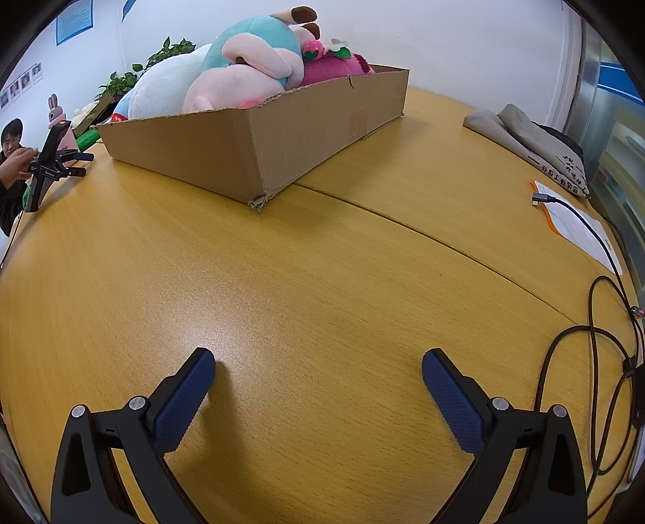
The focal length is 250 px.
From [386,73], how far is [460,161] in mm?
142

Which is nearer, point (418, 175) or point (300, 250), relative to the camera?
point (300, 250)

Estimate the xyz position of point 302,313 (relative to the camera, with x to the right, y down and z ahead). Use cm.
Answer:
(-0.8, 1.9, 13.2)

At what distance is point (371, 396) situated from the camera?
10.4 centimetres

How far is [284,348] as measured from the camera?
0.120 m

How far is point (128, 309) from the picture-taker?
0.431 feet

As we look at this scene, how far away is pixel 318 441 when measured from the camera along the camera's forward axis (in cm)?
9.2

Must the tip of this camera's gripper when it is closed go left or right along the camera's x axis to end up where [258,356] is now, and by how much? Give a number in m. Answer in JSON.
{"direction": "left", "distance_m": 0.031}

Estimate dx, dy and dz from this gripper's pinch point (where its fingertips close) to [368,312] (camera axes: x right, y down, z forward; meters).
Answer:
(0.026, -0.018, 0.002)

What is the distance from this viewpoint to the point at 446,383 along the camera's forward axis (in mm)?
82

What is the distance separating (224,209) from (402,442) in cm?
20.1

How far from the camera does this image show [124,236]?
0.583 feet

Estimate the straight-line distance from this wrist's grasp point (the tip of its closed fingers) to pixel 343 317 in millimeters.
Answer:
20

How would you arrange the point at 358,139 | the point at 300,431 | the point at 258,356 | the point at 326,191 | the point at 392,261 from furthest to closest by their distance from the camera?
the point at 358,139
the point at 326,191
the point at 392,261
the point at 258,356
the point at 300,431

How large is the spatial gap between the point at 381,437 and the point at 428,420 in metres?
0.024

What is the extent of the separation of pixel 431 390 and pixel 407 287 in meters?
0.065

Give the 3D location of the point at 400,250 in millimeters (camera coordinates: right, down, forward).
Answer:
(55, -18, 159)

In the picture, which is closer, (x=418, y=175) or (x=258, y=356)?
(x=258, y=356)

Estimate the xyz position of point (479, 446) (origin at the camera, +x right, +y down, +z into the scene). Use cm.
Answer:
(5.0, 5.2, 5.0)

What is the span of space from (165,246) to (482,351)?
229mm

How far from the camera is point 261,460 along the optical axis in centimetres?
8.6

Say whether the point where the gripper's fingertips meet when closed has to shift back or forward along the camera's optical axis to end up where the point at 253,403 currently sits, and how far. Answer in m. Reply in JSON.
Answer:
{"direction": "back", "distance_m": 0.027}

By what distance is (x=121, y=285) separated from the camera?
0.471 feet

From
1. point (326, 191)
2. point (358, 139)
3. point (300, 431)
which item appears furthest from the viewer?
point (358, 139)

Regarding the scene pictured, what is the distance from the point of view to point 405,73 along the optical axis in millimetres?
250

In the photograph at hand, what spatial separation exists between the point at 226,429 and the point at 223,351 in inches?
1.62

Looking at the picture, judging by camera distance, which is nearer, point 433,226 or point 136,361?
point 136,361
